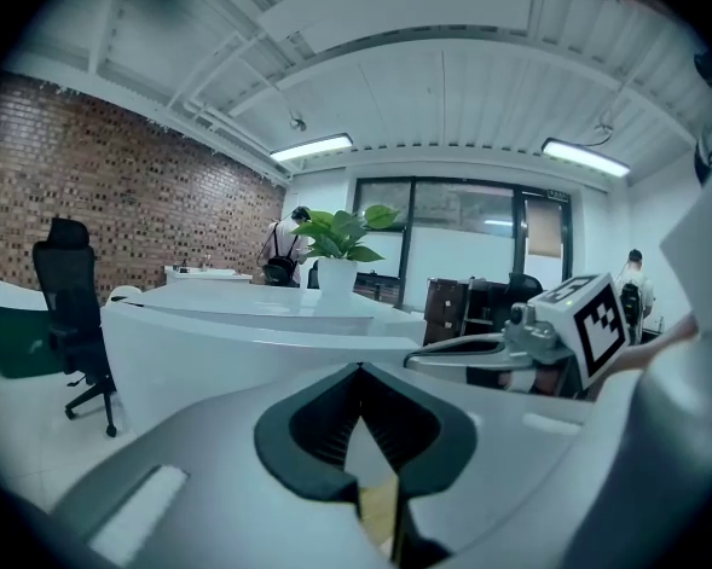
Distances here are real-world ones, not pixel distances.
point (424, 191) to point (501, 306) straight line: 2.20 m
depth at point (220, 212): 2.17 m
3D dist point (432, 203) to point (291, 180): 2.59 m
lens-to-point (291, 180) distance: 3.12 m
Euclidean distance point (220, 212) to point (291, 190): 1.42 m
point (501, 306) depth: 1.05 m
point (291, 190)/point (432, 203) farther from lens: point (291, 190)
